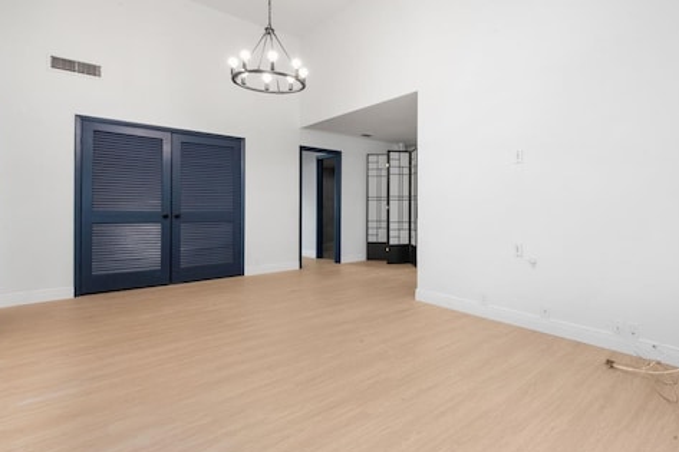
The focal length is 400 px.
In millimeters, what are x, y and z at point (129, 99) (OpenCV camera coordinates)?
(-2914, -1800, 5810)

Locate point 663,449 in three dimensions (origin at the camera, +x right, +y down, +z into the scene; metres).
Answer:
(1.64, 1.13, 1.90)

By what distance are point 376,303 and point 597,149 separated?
2.96 metres

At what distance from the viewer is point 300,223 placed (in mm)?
7635

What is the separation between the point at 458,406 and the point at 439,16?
416 cm

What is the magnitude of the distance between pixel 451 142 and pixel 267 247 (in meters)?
4.04

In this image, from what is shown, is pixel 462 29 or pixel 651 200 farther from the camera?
pixel 462 29

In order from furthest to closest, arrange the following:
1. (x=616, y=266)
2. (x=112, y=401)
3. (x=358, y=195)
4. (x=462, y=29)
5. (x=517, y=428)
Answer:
(x=358, y=195) → (x=462, y=29) → (x=616, y=266) → (x=112, y=401) → (x=517, y=428)

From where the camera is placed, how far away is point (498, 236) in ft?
13.3

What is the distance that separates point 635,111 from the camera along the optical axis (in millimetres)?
2953

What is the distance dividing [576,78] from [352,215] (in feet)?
18.4

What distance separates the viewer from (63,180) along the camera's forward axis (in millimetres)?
5414

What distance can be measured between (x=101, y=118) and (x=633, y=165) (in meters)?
6.24

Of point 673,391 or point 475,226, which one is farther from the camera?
point 475,226

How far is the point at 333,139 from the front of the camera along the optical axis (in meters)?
8.02

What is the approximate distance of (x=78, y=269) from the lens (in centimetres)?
556

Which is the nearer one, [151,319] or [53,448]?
[53,448]

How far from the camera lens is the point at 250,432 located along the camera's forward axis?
7.34 ft

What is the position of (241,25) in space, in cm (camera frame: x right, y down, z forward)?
(-161, -341, 668)

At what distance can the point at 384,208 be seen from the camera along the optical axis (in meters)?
8.62

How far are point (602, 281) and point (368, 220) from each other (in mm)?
5756

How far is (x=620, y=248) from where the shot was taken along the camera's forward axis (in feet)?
10.2

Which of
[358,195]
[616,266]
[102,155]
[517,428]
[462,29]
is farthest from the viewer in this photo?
[358,195]
